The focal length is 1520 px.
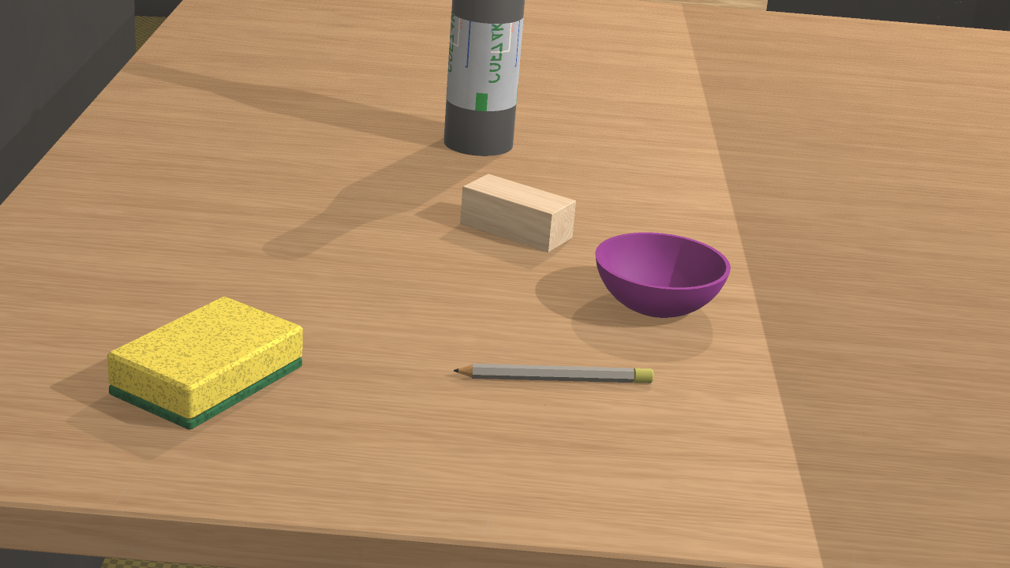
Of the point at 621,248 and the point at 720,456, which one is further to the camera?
the point at 621,248

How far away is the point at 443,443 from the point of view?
86.6 centimetres

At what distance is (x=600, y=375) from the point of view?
94.1cm

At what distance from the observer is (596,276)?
3.561 ft

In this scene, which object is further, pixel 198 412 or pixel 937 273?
pixel 937 273

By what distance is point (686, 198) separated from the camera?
123.4 cm

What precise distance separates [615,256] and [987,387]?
0.263 m

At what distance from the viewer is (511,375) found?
0.935 meters

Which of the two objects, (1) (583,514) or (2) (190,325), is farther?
(2) (190,325)

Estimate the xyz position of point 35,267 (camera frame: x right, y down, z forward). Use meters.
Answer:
(-0.318, -0.011, 1.031)

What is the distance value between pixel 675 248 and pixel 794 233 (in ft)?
0.496

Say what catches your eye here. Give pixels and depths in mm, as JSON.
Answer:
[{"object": "block", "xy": [518, 212], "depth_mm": 1120}, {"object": "sponge", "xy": [204, 361], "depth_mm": 874}]

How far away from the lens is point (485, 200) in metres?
1.132

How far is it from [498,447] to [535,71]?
714mm

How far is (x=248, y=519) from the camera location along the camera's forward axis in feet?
2.576

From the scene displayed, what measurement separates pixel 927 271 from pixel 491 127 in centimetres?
37.6

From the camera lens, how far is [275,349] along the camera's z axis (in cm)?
90.5

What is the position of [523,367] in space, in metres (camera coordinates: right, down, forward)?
(0.011, 0.051, 0.937)
